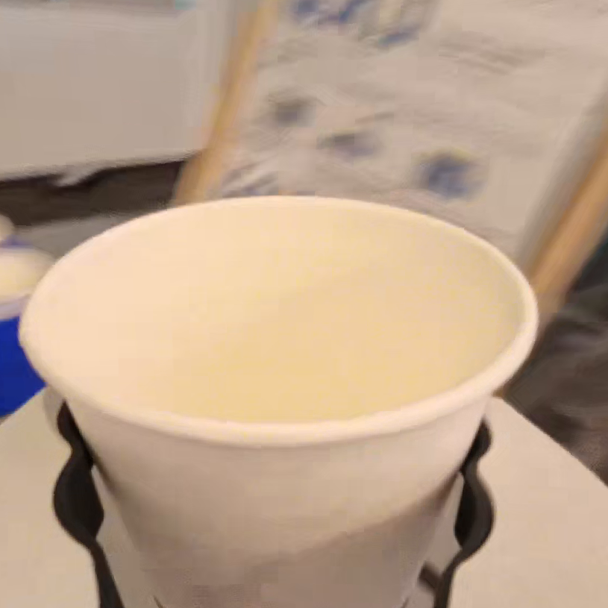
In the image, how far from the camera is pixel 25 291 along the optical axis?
53.5 centimetres

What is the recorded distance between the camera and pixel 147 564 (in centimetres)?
11.2

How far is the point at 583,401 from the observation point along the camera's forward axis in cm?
211.7

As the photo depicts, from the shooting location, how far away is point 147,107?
3.532m

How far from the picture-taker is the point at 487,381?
0.280 ft

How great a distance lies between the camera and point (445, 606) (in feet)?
0.227

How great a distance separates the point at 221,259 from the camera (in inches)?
5.78

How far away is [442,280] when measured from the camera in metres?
0.129
